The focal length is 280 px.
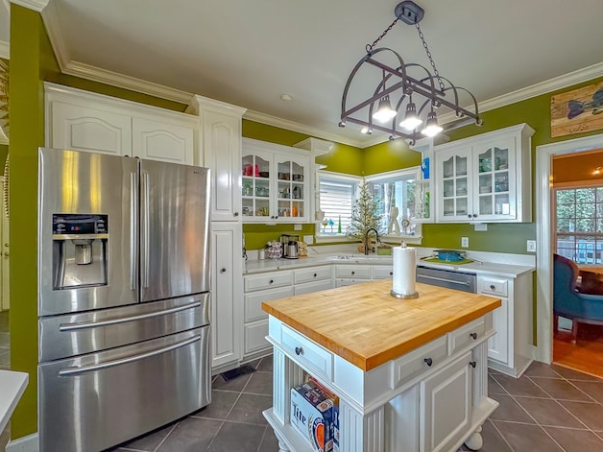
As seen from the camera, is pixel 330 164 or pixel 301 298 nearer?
pixel 301 298

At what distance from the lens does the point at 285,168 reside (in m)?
3.41

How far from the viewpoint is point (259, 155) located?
3168 mm

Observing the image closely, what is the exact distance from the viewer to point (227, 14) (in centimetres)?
178

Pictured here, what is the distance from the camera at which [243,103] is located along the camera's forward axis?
3098mm

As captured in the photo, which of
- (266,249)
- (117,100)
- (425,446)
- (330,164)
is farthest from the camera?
(330,164)

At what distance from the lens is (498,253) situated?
9.86ft

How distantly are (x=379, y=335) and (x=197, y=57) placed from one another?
240 centimetres

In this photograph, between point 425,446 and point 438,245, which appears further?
point 438,245

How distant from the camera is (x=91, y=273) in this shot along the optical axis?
1.74 meters

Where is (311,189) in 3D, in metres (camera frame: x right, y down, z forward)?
(0.13, -0.48, 3.61)

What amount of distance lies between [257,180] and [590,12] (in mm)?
2874

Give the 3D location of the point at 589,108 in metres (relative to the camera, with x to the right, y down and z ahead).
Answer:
(2.56, -1.04, 2.46)

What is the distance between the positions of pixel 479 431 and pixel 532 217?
2.09 meters

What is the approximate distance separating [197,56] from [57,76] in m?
1.15

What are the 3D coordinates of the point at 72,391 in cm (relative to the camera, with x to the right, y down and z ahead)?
(-135, 97, 164)

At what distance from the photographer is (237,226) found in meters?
2.64

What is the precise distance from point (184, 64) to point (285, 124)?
1507 mm

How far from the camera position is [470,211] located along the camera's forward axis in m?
3.00

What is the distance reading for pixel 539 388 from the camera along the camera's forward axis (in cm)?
233

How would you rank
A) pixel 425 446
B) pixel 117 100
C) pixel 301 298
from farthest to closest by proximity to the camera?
1. pixel 117 100
2. pixel 301 298
3. pixel 425 446

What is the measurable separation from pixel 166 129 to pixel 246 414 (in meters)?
2.33
